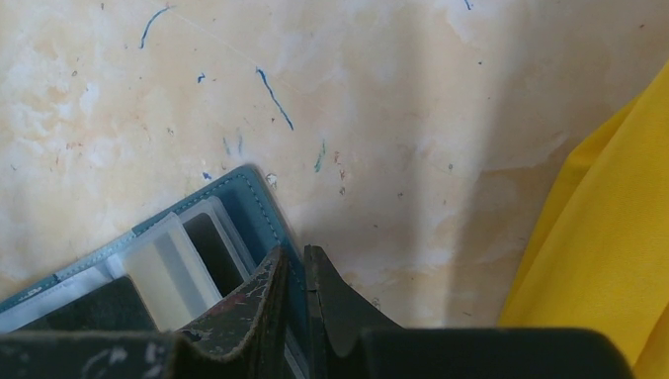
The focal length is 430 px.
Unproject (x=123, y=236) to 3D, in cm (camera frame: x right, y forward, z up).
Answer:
(-8.6, 16.8, -1.9)

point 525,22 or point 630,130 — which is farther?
point 525,22

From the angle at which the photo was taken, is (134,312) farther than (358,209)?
Yes

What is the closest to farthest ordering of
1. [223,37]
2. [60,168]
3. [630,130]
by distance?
1. [630,130]
2. [223,37]
3. [60,168]

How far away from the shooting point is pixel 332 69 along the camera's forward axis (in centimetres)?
14.1

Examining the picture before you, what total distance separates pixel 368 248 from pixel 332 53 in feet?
0.217

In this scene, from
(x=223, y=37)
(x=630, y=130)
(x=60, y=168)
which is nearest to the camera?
(x=630, y=130)

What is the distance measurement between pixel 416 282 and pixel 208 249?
77 millimetres

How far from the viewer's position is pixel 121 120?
16.2cm

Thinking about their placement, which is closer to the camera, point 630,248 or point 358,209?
point 630,248

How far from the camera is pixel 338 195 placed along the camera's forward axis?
14.7cm

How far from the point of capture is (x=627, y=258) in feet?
0.255

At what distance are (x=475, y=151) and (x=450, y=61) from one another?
1.13 inches

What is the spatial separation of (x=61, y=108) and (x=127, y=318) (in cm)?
9.0

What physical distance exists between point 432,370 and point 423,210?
0.111 metres

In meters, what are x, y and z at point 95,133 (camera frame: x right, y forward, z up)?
(-0.096, 0.165, 0.023)

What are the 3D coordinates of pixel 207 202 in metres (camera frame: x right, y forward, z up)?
(-0.048, 0.157, -0.005)

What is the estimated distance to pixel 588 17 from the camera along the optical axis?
12.4 centimetres

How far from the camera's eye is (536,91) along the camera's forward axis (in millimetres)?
129

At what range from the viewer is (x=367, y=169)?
144 millimetres

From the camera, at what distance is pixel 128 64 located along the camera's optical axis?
0.157 metres

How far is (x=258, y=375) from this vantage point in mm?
70

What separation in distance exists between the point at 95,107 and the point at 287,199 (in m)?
0.087
